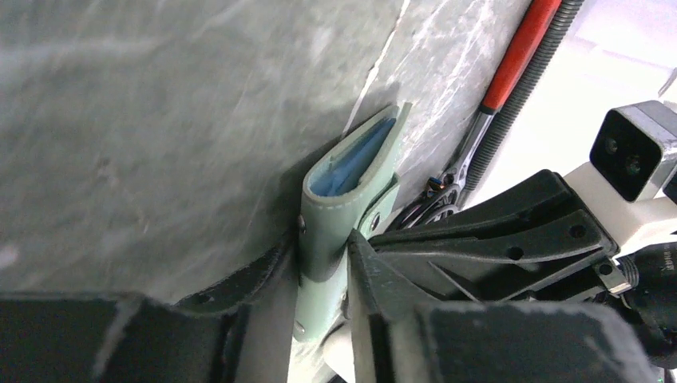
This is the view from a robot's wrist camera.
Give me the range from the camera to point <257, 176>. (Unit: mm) 110 millimetres.
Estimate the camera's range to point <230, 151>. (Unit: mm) 95 millimetres.
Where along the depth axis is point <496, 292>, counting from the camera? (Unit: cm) 19.7 centimetres.
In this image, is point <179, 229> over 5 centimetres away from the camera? Yep.
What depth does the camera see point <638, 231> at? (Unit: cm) 17.7 centimetres.
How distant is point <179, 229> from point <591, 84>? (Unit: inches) 18.4 inches.
